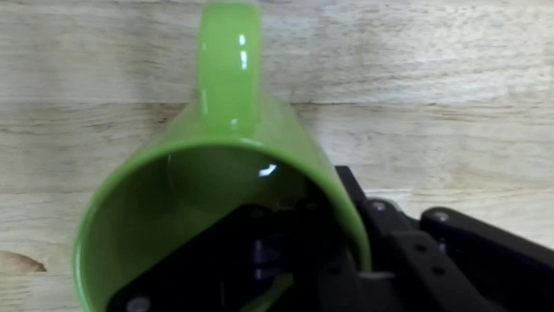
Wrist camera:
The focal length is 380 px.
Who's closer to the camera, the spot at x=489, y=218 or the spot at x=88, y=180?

the spot at x=88, y=180

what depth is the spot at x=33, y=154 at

about 20.3 cm

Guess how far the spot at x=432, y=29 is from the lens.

about 20.4 cm

